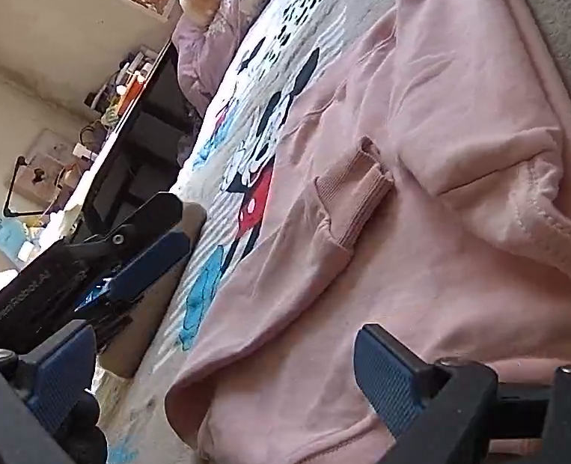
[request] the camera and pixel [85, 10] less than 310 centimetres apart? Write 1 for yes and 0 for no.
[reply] 1
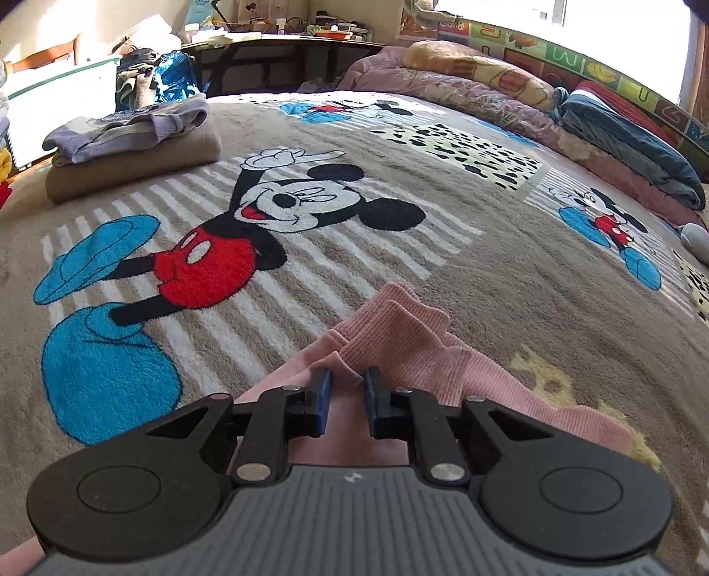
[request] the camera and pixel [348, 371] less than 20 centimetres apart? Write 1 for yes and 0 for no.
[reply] 1
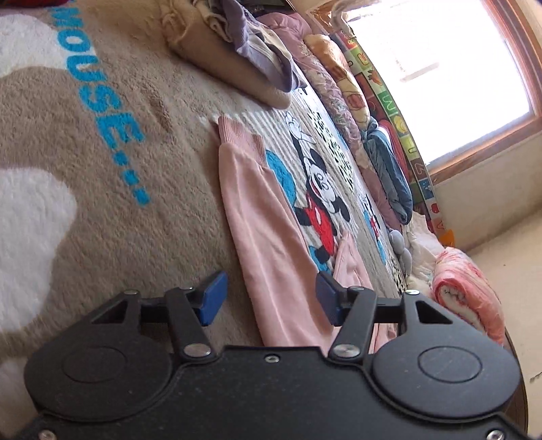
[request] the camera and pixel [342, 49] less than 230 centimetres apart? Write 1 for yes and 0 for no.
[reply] 1
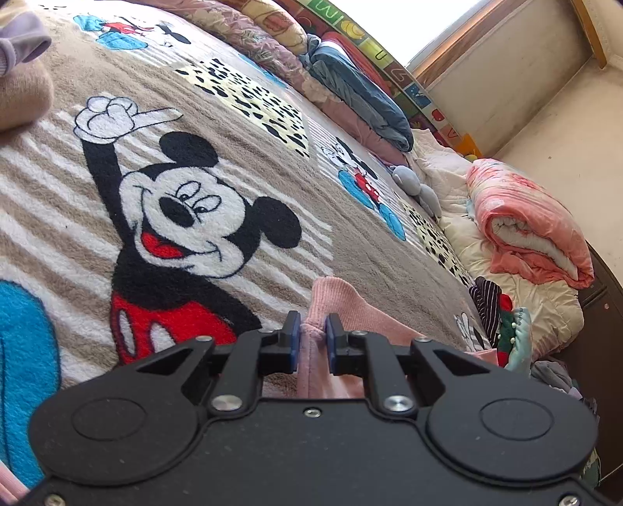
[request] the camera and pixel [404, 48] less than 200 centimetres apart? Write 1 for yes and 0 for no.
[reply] 1
